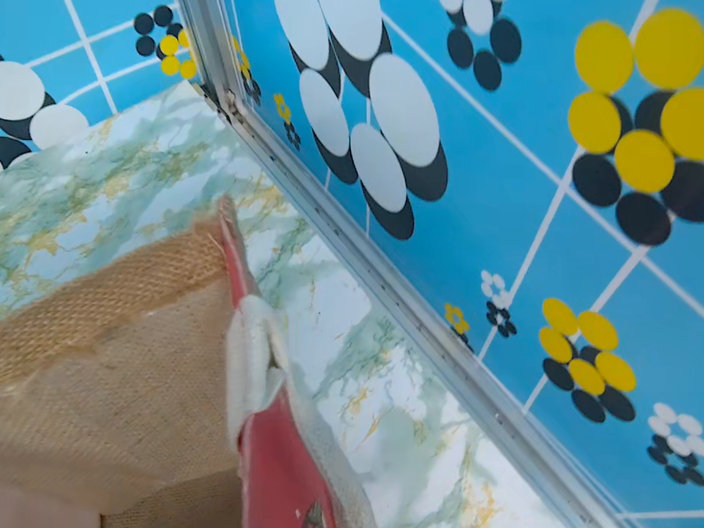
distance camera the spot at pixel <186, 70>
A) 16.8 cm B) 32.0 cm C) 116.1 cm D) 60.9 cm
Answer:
D)
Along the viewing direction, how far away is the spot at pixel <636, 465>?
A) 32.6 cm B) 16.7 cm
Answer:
A)
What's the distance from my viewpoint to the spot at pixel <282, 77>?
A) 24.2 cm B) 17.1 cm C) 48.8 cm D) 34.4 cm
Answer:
C)
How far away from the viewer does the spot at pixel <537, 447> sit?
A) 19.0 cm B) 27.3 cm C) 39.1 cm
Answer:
C)
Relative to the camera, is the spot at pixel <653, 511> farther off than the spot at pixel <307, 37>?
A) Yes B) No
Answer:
B)
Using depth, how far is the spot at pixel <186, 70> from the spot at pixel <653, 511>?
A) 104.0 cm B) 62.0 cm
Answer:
B)
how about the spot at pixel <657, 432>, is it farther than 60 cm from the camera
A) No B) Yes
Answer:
A)
